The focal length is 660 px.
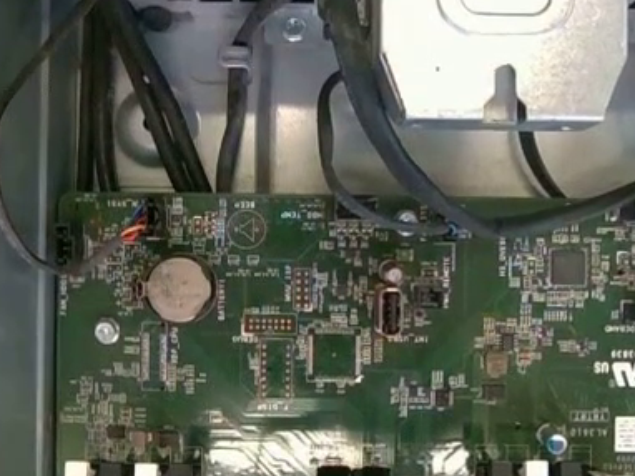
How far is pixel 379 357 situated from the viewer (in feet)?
0.686

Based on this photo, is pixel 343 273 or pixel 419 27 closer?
pixel 419 27

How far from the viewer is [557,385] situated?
0.685ft

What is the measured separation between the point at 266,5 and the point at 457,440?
0.149 metres

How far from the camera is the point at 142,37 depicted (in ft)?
0.709

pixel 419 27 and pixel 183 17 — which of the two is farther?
pixel 183 17

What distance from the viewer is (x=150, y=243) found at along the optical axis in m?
0.209

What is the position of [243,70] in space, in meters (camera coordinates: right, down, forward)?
(-0.025, -0.056, 0.222)

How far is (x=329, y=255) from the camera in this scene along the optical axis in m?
0.209

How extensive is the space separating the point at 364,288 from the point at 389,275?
0.014m

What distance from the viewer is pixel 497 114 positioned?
5.11 inches

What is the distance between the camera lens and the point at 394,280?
198 mm

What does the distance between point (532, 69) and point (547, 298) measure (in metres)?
0.102

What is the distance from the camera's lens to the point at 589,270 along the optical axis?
0.209m

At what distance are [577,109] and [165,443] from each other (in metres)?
0.156

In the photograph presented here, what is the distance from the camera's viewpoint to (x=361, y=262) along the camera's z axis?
0.209 meters

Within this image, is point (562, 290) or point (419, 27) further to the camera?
point (562, 290)

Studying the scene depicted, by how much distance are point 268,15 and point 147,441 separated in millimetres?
141

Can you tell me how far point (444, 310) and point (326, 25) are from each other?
10.2 cm

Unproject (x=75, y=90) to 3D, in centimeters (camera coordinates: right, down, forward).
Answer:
(-8.2, -5.0, 22.2)

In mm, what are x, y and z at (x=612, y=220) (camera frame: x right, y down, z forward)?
(94, -6, 209)
